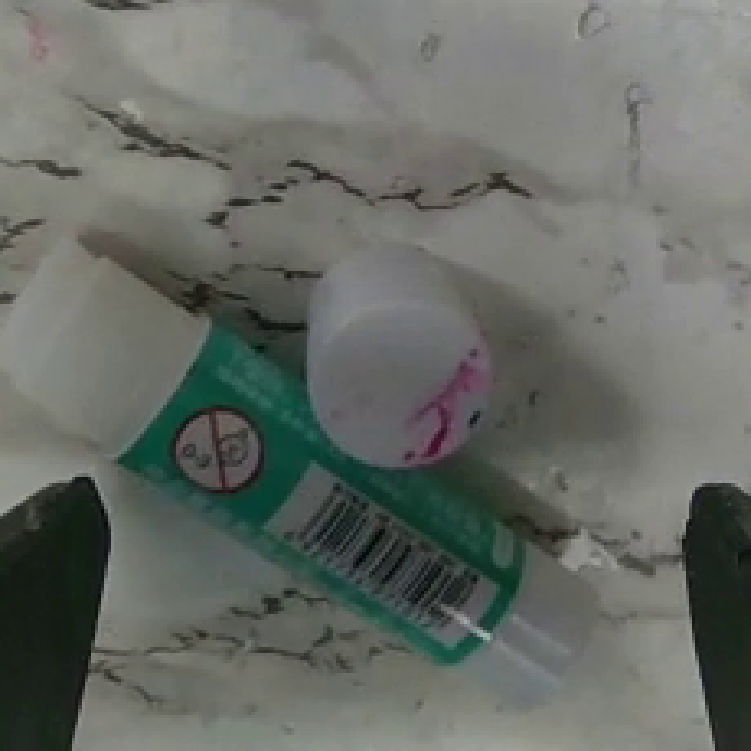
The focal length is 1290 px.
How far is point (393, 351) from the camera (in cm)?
13.6
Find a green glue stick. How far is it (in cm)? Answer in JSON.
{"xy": [122, 367], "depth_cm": 13.9}
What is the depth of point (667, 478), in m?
0.170
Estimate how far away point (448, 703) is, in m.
0.179
